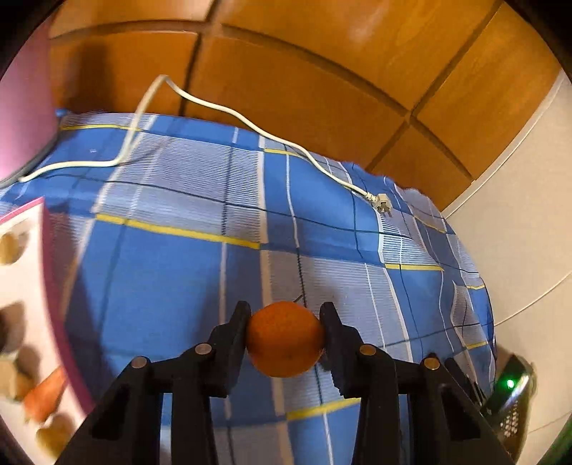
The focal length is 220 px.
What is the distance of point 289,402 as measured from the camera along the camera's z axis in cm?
14.2

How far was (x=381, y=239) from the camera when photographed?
0.292 m

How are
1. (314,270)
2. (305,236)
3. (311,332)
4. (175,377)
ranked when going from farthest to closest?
(305,236)
(314,270)
(311,332)
(175,377)

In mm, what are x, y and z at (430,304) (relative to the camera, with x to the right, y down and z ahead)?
(237, 90, 289)

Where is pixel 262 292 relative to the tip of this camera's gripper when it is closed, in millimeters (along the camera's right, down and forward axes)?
(-19, 4, 59)

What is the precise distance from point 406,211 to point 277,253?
340 millimetres

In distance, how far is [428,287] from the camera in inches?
11.73

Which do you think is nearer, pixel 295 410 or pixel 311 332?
pixel 311 332

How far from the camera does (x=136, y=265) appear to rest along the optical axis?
14.8 centimetres

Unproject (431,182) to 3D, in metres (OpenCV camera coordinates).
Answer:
(0.403, -0.181, 0.483)

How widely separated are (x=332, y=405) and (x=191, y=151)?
31.6 cm

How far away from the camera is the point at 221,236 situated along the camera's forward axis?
20.1cm

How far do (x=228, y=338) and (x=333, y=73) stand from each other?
375 mm

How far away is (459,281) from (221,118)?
0.594 metres

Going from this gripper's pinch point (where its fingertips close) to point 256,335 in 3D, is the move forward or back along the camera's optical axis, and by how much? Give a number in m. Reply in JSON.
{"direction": "back", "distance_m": 0.032}

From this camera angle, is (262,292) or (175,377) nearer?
(175,377)

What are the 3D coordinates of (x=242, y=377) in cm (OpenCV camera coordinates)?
(-3.1, 9.5, 14.1)

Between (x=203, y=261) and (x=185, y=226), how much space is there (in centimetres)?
4.0

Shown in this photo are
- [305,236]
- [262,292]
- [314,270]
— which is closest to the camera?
[262,292]

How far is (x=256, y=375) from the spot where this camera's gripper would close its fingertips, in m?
0.067

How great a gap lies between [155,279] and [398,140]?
47.6 centimetres

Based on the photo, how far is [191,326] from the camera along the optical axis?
14.6 centimetres

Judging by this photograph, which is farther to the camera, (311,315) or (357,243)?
(357,243)

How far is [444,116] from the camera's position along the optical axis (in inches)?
12.14

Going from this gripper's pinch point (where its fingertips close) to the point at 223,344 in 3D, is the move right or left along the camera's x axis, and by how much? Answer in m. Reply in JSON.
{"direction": "left", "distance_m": 0.024}

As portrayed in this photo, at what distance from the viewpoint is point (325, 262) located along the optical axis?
0.787 feet

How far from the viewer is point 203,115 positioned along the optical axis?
290mm
